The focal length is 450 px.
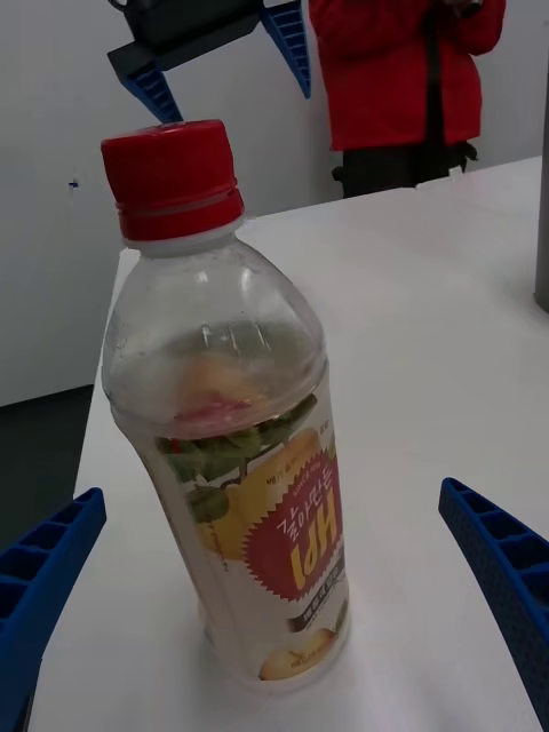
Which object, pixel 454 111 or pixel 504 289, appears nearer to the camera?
pixel 504 289

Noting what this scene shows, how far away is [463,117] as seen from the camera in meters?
1.078

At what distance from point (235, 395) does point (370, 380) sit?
267 mm

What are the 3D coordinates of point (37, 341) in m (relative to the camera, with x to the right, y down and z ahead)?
(-0.888, -0.107, 1.707)

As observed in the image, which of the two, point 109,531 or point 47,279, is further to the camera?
point 47,279

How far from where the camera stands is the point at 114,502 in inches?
11.17

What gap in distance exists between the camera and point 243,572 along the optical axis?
141 millimetres

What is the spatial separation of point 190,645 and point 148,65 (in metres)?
0.421

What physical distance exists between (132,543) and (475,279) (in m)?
0.447

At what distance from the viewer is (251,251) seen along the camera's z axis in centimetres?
12.2

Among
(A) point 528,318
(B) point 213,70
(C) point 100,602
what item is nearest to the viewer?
(C) point 100,602

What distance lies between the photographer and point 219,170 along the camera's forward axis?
102 mm

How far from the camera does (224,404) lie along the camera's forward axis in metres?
0.110

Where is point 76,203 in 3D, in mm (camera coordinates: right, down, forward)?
(-646, -555, 1488)

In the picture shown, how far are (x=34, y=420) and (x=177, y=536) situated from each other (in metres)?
1.853

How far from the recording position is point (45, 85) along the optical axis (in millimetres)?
1307

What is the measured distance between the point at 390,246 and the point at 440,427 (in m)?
0.402

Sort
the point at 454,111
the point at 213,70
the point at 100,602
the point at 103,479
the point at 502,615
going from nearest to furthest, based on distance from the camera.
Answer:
the point at 502,615 < the point at 100,602 < the point at 103,479 < the point at 454,111 < the point at 213,70

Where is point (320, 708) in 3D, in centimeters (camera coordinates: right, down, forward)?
(2.0, 13.3, 17.3)

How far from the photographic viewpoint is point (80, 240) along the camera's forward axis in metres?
1.554

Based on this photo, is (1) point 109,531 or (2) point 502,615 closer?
(2) point 502,615

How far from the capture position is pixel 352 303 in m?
0.493

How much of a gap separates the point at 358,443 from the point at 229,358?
0.209m
